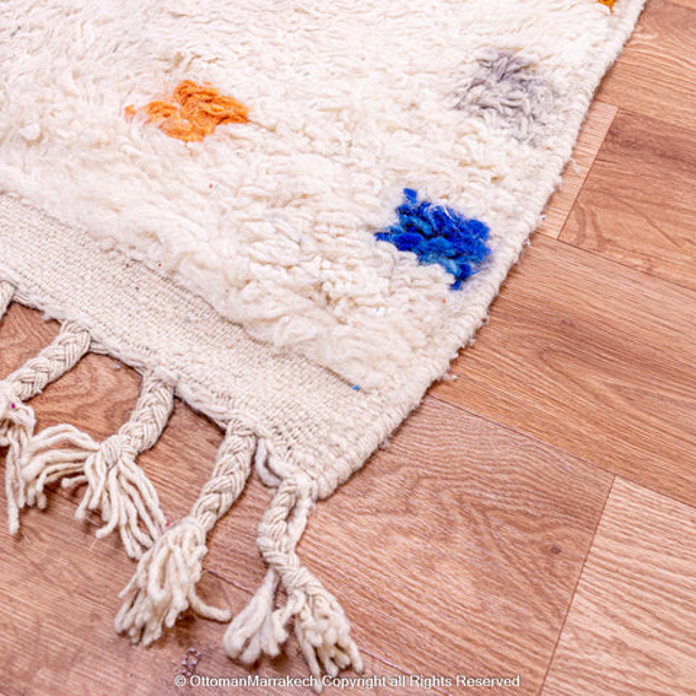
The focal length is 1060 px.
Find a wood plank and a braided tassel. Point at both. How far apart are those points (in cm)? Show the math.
Wood plank: pixel (577, 168), depth ≈ 78.3 cm
Braided tassel: pixel (184, 550), depth ≈ 61.7 cm
Difference in the image plane ≈ 36.4 cm
Depth difference = 78.3 - 61.7 = 16.6 cm
Total distance = √(difference in the image plane² + depth difference²) = √(36.4² + 16.6²) = 40.0 cm
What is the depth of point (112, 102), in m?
0.776
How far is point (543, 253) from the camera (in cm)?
74.7
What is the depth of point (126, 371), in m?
0.687
